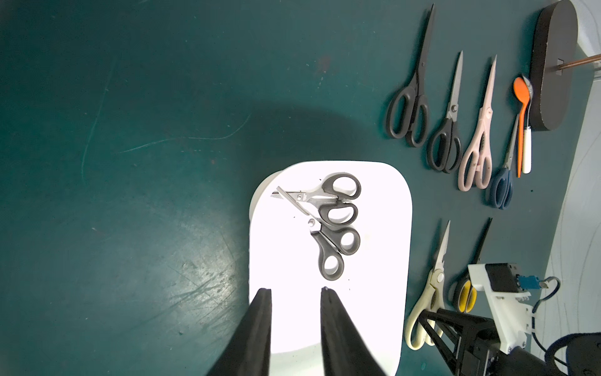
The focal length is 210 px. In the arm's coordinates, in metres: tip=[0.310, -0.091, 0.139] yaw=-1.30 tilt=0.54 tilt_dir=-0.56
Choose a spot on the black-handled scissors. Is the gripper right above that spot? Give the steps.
Black-handled scissors: pixel (416, 101)
Going straight down, the gripper lands at: (246, 222)
Offset right in the image ≈ 0.223 m
Offset up in the image ≈ 0.129 m
Image right, in the arm's axes = (cos(yaw), sin(yaw)) = (cos(-1.30), sin(-1.30)) = (0.267, -0.964)
Image up, in the arm's axes = (-sin(yaw), cos(yaw)) = (0.964, 0.267)
Move = offset right * image right + offset up * image up = 0.223 * (0.267, -0.964) + 0.129 * (0.964, 0.267) = (0.184, -0.181) m
Target = tip + move = (0.310, -0.091) + (0.184, -0.181) = (0.494, -0.272) m
Length of the move = sqrt(0.184^2 + (-0.181)^2) = 0.258 m
Lined up (within 0.02 m)? 0.258 >= 0.02, so no
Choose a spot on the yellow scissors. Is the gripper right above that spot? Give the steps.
Yellow scissors: pixel (430, 302)
Going straight down, the gripper lands at: (246, 222)
Offset right in the image ≈ 0.284 m
Offset up in the image ≈ -0.155 m
Image right, in the arm's axes = (cos(yaw), sin(yaw)) = (cos(-1.30), sin(-1.30)) = (0.267, -0.964)
Image up, in the arm's axes = (-sin(yaw), cos(yaw)) = (0.964, 0.267)
Move = offset right * image right + offset up * image up = 0.284 * (0.267, -0.964) + (-0.155) * (0.964, 0.267) = (-0.074, -0.315) m
Target = tip + move = (0.310, -0.091) + (-0.074, -0.315) = (0.236, -0.406) m
Length of the move = sqrt((-0.074)^2 + (-0.315)^2) = 0.324 m
Lined up (within 0.02 m)? 0.324 >= 0.02, so no
